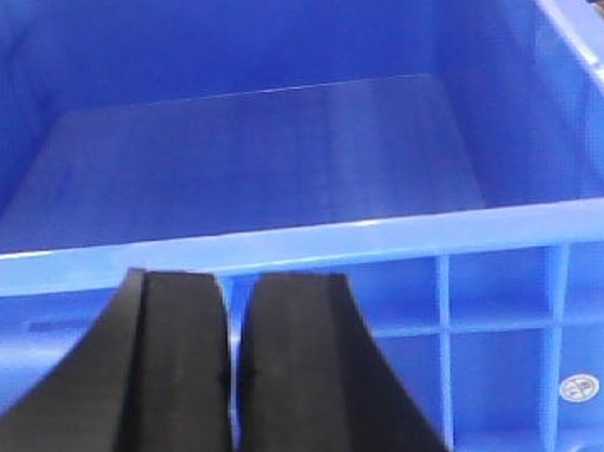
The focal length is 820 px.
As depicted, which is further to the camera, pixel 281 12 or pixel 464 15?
pixel 281 12

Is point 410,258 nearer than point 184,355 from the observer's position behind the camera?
No

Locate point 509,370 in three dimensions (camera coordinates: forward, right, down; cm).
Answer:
(22.3, 5.2, 3.6)

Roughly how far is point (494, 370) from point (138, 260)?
95 mm

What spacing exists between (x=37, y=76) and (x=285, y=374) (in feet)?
1.737

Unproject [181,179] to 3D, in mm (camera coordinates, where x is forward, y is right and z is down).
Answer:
(523, -76, -29)

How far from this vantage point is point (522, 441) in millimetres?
235

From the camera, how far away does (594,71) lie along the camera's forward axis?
265 mm

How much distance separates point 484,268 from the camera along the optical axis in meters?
0.205

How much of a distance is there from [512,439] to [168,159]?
1.187 ft

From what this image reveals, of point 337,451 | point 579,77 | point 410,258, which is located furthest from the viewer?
point 579,77

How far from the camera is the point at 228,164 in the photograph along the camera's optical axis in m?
0.536

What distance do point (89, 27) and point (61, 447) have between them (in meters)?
0.551

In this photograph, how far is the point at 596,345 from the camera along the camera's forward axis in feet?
0.721

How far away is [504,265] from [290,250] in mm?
50

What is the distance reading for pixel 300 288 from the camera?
0.107 meters

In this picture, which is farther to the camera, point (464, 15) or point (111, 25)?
point (111, 25)

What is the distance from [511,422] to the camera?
0.772 ft

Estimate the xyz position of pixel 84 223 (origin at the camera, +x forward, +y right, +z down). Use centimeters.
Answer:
(48.5, -12.9, -0.1)

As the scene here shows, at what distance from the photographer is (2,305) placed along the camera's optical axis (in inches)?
8.36

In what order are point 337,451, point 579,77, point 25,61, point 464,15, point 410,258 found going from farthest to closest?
point 25,61 > point 464,15 > point 579,77 > point 410,258 > point 337,451

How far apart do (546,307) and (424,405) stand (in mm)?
44

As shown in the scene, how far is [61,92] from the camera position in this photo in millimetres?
598
